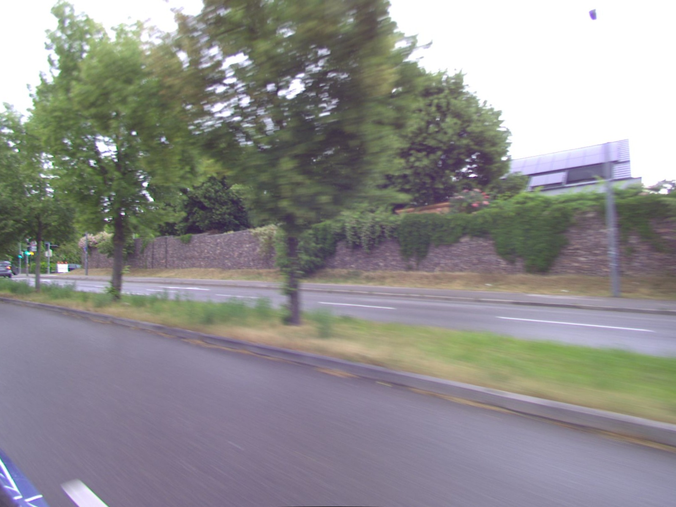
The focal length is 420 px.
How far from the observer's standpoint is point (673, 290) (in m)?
14.7

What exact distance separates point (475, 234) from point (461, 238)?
2.50 feet

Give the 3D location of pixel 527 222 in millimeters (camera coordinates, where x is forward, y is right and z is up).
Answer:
(18754, 8372, 1360)

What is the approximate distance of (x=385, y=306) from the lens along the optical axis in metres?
13.4

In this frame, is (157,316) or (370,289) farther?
(370,289)

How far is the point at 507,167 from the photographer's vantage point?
80.2 feet

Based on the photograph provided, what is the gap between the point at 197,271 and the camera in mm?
34419

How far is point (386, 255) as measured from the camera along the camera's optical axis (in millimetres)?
23609

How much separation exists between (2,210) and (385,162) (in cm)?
1646

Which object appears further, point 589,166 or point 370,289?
point 589,166

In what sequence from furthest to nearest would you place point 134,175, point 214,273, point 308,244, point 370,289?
point 214,273 > point 308,244 > point 370,289 > point 134,175

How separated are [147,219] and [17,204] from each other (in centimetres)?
759

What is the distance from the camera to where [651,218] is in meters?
16.1

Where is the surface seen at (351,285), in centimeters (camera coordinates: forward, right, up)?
(2213, 71, -165)

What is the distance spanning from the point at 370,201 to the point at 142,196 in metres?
9.02

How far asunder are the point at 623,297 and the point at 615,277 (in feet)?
8.27

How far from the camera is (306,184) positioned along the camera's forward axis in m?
6.86

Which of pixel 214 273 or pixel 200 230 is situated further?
pixel 200 230

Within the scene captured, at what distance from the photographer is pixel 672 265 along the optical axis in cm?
1564

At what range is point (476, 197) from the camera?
2115 centimetres

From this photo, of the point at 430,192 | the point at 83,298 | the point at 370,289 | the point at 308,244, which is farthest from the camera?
the point at 308,244

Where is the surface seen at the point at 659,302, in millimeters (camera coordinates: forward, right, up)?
(12760, 9644, -1417)

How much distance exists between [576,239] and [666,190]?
3.63 meters
